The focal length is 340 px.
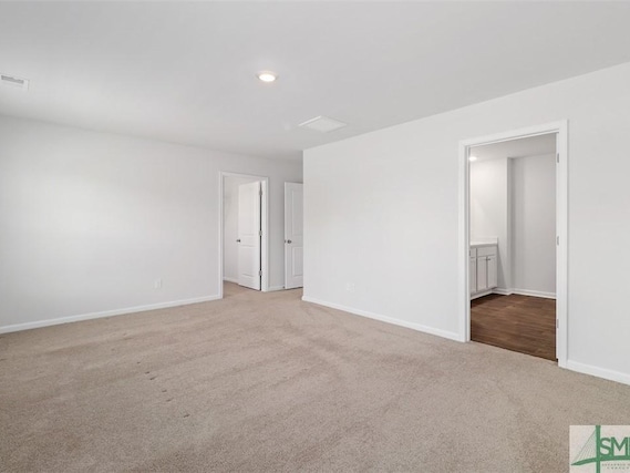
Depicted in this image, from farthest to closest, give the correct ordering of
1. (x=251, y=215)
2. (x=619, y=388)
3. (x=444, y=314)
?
(x=251, y=215) → (x=444, y=314) → (x=619, y=388)

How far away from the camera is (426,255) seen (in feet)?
12.5

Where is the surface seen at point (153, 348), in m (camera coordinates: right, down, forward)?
(-1.57, 1.09, 3.42)

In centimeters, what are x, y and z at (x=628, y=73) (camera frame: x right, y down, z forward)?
(233, -121, 246)

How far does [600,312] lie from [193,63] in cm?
368

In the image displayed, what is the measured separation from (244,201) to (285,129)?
9.50 feet

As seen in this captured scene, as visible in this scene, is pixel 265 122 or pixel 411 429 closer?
pixel 411 429

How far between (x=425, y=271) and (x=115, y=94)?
11.8 ft

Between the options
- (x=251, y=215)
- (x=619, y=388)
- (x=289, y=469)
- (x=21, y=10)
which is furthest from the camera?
(x=251, y=215)

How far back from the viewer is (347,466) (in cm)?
170

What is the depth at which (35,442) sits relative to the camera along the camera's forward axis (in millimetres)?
1971

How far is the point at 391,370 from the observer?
2.80 metres

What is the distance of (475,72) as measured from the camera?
2.69m

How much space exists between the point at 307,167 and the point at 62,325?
3.84m

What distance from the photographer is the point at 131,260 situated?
190 inches

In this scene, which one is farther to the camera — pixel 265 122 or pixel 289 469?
pixel 265 122

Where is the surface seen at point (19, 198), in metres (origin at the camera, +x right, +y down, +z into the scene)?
(-3.36, -0.43, 4.05)

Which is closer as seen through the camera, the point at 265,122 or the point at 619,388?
the point at 619,388

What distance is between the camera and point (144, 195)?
16.1 feet

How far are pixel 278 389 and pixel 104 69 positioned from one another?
2785 millimetres

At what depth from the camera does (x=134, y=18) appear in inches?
81.3

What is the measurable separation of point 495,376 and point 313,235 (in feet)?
10.7

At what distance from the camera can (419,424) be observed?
80.1 inches
